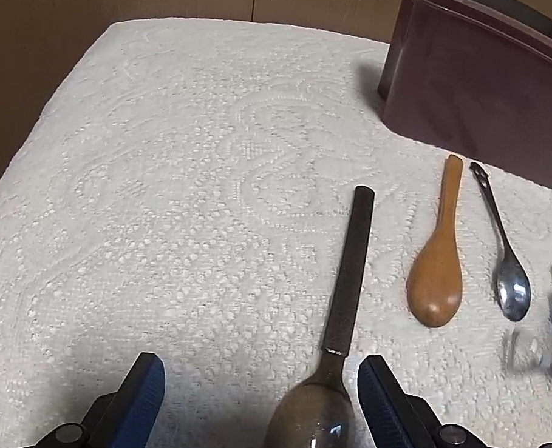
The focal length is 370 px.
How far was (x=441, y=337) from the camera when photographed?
0.524ft

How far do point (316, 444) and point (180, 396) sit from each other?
54 mm

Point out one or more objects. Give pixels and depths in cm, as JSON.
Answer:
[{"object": "wooden spoon", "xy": [436, 268], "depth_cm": 17.6}, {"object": "black-handled spoon", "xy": [311, 447], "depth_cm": 11.6}, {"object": "steel spoon", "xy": [509, 284], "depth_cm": 18.0}, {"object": "cloth-covered table", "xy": [167, 189], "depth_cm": 19.6}]

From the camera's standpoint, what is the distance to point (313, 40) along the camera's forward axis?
0.37m

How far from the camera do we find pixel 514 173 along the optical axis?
0.27 metres

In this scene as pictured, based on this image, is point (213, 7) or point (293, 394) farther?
point (213, 7)

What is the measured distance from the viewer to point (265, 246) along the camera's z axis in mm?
179

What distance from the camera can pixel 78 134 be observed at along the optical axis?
0.22 meters

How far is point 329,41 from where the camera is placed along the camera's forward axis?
0.38 meters

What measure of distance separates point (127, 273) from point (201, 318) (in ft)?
0.14

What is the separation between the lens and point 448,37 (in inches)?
7.94

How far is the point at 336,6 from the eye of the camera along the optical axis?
0.39 meters

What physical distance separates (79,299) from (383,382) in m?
0.13

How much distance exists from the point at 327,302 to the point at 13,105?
55.5 centimetres

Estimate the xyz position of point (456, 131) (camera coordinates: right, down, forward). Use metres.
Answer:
(0.136, -0.072, 0.253)

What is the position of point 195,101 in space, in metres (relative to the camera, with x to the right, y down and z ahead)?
(-0.057, -0.090, 0.257)

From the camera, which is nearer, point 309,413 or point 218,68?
point 309,413

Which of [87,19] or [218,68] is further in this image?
[87,19]
